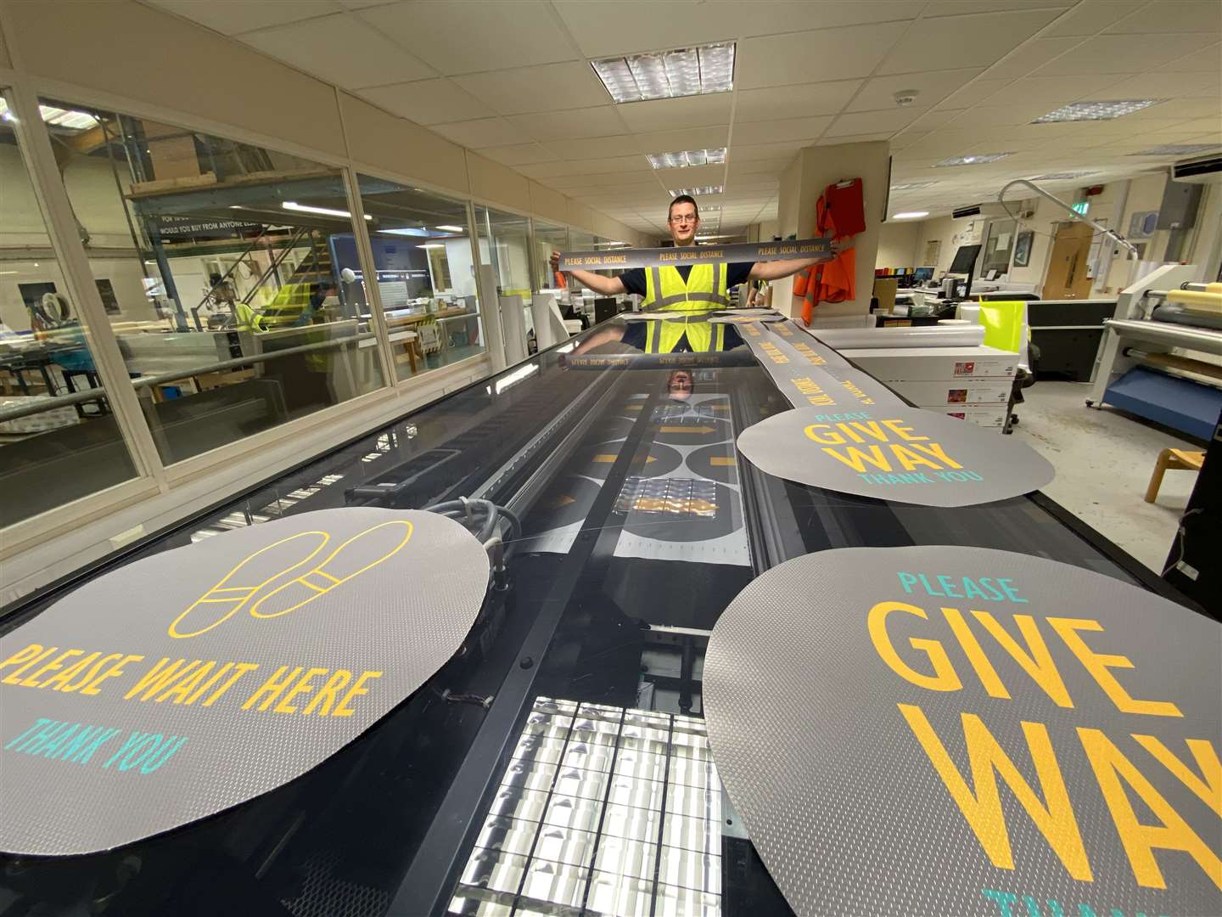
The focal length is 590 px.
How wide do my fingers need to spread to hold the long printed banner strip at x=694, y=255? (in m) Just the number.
0.09
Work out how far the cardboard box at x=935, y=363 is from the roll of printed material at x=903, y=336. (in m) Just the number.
0.50
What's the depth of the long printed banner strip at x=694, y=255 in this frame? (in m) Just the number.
2.87
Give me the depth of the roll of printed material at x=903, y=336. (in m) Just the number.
3.62
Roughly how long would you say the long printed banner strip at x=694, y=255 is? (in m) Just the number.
1.34
